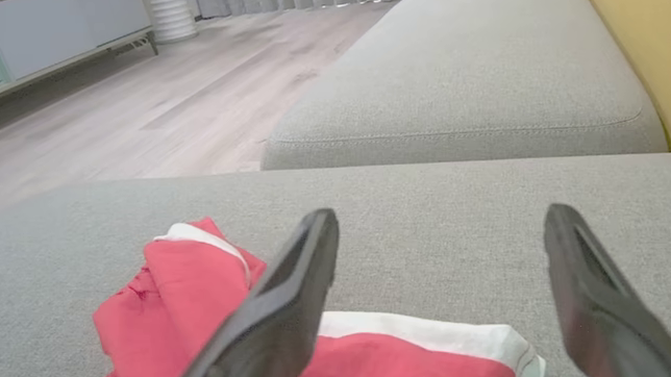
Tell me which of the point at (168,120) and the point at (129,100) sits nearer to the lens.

The point at (168,120)

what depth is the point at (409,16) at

About 1.17 meters

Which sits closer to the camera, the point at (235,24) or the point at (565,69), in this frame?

The point at (565,69)

